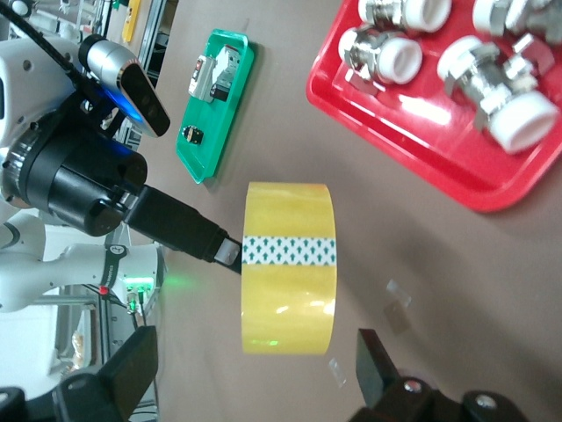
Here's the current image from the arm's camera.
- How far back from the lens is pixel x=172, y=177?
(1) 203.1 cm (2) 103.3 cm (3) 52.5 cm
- (2) 103.3 cm
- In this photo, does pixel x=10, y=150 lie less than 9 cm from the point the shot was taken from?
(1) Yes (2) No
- (2) No
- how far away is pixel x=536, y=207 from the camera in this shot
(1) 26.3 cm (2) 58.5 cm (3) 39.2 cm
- (1) 26.3 cm
